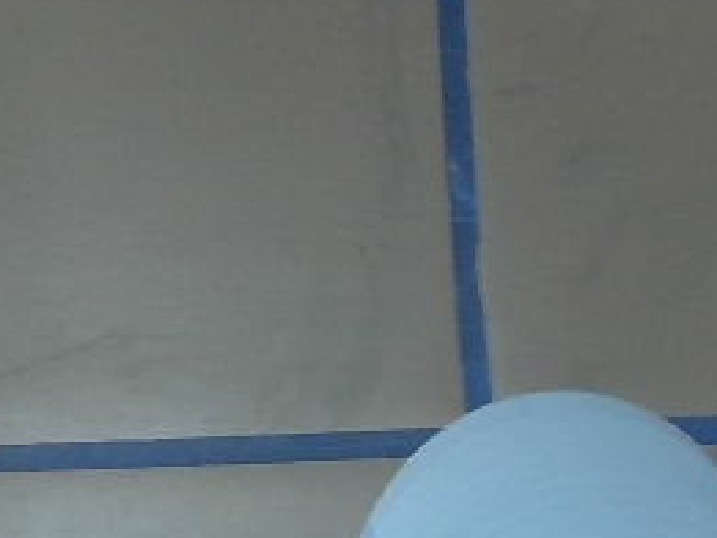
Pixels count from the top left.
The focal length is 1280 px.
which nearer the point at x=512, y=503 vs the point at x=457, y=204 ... point at x=512, y=503
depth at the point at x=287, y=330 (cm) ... 45.3
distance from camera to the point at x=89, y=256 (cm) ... 46.7
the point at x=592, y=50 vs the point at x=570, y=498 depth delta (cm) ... 27.6
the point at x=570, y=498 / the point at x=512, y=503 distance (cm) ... 0.8
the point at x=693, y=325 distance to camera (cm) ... 42.3
